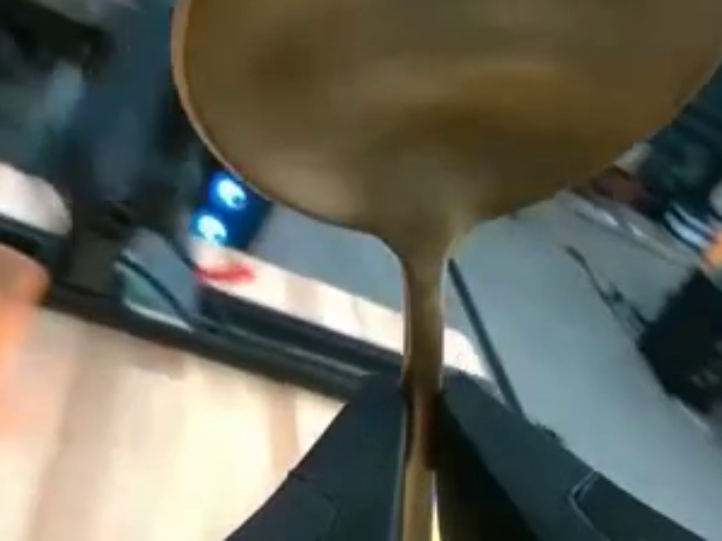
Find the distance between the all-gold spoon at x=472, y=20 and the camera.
In this image, the depth of the all-gold spoon at x=472, y=20 is roughly 10 centimeters.

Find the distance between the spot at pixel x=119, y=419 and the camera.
In this image, the depth of the spot at pixel x=119, y=419 is roughly 50 centimeters.

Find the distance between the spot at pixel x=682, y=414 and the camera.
In this image, the depth of the spot at pixel x=682, y=414 is roughly 335 centimeters.

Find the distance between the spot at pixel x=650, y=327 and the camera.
In this image, the depth of the spot at pixel x=650, y=327 is roughly 375 centimeters.

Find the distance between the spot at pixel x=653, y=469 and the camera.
In this image, the depth of the spot at pixel x=653, y=469 is roughly 280 centimeters.

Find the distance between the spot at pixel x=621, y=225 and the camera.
In this image, the depth of the spot at pixel x=621, y=225 is roughly 559 centimeters.

